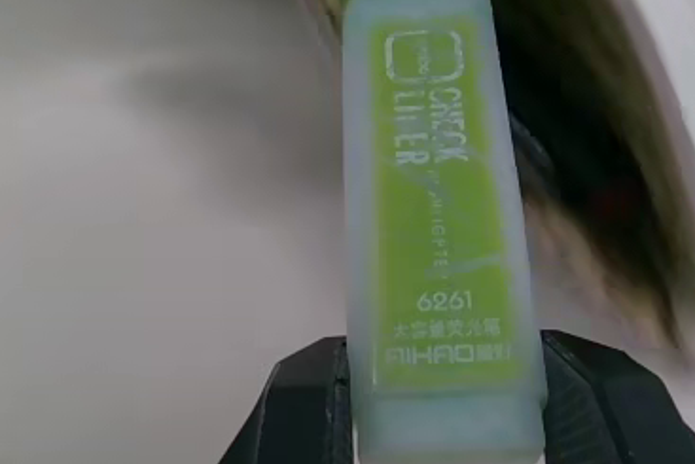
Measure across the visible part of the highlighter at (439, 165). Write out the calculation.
Real size ≈ 2.2 cm
Endpoints: (346, 171), (514, 162)
Apparent size = √((514 - 346)² + (171 - 162)²) = 168 px
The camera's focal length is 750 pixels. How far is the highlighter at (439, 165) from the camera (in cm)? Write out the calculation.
Distance from the camera = focal length · real size / apparent size = 750 · 2.2 / 168 = 9.8 cm
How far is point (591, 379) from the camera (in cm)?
7.7
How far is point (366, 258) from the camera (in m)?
0.10
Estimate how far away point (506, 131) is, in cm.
10.2
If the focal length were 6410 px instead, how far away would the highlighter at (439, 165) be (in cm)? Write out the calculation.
Distance from the camera = focal length · real size / apparent size = 6410 · 2.2 / 168 = 83.9 cm
